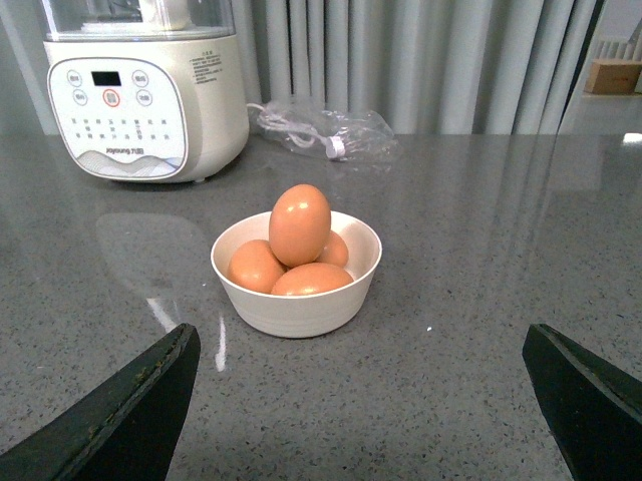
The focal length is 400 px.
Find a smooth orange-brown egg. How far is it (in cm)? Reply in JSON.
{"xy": [299, 217], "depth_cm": 25.8}
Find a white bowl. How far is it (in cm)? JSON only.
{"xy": [284, 316], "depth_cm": 24.4}
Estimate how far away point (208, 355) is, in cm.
25.5
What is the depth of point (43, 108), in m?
0.700
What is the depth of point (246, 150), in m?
0.632
